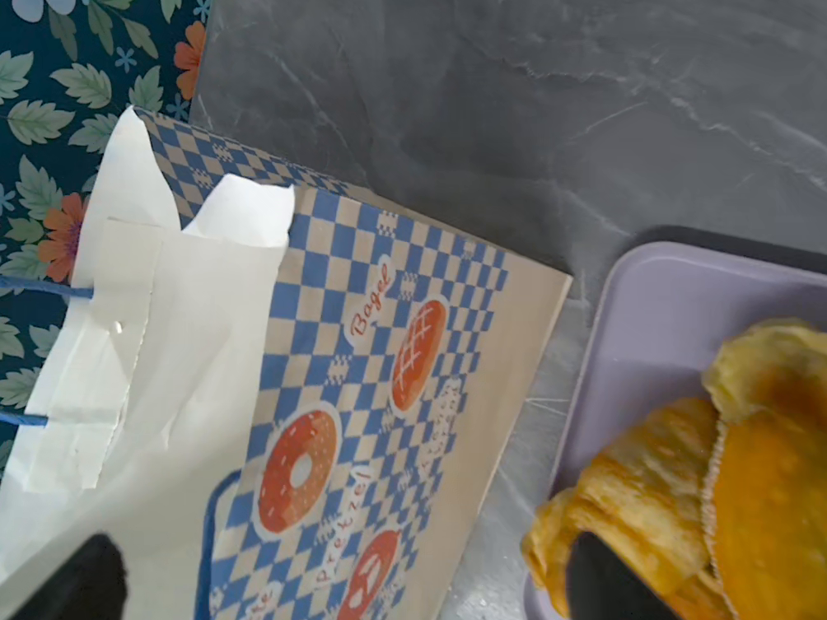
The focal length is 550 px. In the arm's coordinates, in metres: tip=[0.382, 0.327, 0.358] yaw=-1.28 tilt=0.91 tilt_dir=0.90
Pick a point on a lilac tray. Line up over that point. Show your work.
Lilac tray: at (683, 297)
Where the gripper would land: (632, 437)
Gap right in the image: about 0.031 m
Gap up in the image: about 0.078 m
Image right, in the arm's axes = (cos(yaw), sin(yaw)) = (cos(-1.28), sin(-1.28)) = (0.287, -0.958)
Image up, in the arm's axes = (-sin(yaw), cos(yaw)) = (0.958, 0.287)
Move = gap right * image right + gap up * image up = 0.031 * (0.287, -0.958) + 0.078 * (0.958, 0.287) = (0.084, -0.007) m
New position = tip + move = (0.382, 0.327) + (0.084, -0.007) = (0.466, 0.320) m
Length of the move = sqrt(0.084^2 + (-0.007)^2) = 0.084 m
Lined up before the move (within 0.02 m)? 0.084 >= 0.02, so no
